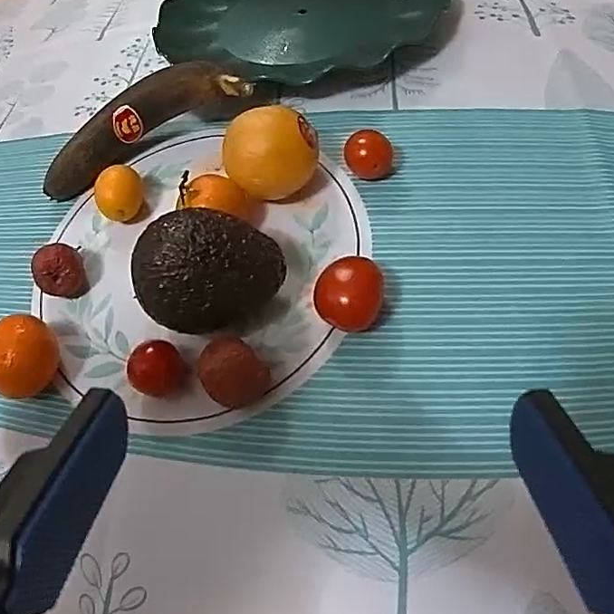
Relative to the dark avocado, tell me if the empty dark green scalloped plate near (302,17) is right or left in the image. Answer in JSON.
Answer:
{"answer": "right"}
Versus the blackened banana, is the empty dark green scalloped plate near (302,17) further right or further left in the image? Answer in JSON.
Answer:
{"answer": "right"}
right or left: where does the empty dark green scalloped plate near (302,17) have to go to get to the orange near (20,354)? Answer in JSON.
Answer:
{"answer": "left"}
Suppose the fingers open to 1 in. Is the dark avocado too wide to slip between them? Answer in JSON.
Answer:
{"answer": true}
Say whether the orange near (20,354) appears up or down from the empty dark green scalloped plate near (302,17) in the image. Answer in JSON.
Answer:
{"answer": "down"}
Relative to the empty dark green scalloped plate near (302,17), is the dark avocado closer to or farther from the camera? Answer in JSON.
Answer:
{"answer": "closer"}
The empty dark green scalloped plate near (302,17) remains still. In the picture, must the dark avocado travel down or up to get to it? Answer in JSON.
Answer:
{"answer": "up"}
